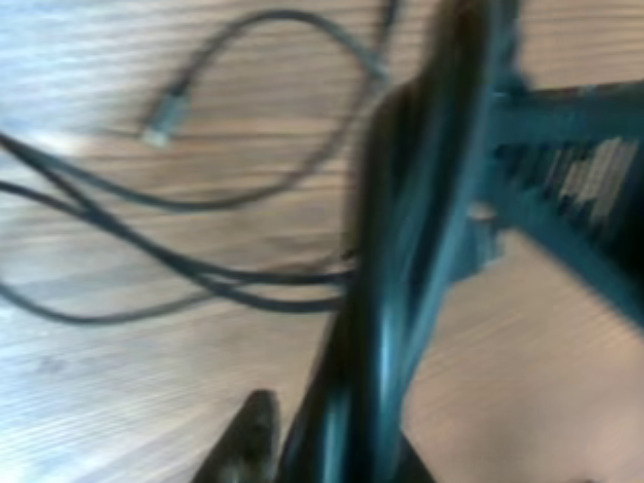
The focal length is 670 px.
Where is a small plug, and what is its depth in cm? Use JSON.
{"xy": [169, 112], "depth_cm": 34.9}
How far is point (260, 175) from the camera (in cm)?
38.7
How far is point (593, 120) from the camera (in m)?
0.159
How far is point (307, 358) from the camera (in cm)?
42.2
